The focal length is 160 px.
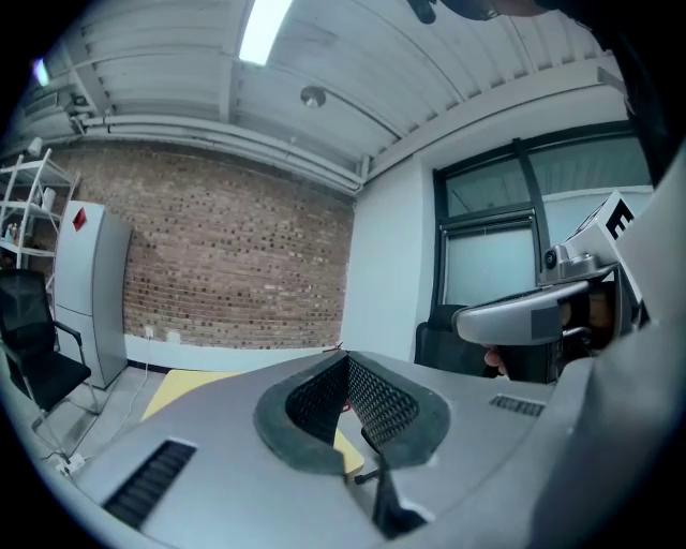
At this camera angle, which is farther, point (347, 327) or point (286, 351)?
point (347, 327)

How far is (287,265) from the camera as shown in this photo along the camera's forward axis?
177.7 cm

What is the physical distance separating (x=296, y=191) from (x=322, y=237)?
25.84 inches

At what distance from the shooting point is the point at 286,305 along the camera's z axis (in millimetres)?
1767

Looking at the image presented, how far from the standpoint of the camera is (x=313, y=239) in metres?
1.950

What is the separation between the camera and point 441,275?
136.6cm

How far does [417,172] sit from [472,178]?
1.952 feet

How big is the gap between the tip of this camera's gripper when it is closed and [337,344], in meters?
2.221

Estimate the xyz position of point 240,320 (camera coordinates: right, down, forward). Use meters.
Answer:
(-1.102, 0.509, 1.486)

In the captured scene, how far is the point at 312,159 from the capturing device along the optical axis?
1.497m

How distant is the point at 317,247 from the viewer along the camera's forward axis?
1.979 metres

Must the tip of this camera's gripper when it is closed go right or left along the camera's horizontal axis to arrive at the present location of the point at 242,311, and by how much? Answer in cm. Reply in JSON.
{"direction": "left", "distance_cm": 108.6}

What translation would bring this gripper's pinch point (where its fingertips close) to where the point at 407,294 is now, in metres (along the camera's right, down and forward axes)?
(0.532, 0.145, 1.241)

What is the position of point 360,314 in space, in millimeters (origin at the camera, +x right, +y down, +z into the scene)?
(173, 501, 1838)

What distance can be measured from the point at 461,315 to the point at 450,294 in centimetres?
151.4

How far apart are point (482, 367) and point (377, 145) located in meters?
2.271

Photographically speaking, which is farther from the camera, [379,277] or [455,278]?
[379,277]

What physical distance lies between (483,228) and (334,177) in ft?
5.390

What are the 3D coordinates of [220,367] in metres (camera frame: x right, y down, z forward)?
(-1.336, 1.020, 1.317)

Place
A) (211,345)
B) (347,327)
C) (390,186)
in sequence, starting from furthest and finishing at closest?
(347,327)
(390,186)
(211,345)

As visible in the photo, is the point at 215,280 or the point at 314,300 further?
the point at 314,300

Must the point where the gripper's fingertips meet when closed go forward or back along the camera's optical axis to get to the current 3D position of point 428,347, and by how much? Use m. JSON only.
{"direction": "forward", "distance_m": 0.831}

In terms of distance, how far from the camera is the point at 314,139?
159.7 centimetres

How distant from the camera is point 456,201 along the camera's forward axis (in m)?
1.445

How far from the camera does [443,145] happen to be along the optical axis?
3.836 ft

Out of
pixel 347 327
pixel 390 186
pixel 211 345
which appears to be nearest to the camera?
pixel 211 345

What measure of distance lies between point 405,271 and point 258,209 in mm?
1647
